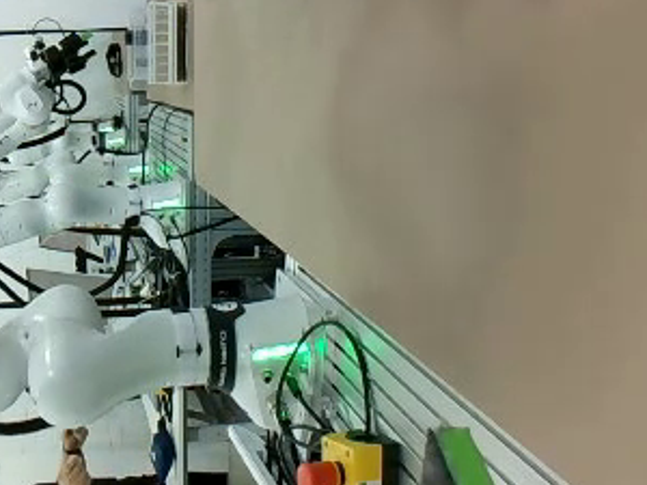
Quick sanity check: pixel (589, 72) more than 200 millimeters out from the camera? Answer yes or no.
yes
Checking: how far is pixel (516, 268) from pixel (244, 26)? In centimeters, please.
~58 centimeters
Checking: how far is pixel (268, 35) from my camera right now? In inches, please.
~31 inches
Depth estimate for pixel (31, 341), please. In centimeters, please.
~98 centimeters
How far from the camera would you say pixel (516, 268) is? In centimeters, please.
~38 centimeters
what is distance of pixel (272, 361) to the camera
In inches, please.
~41 inches
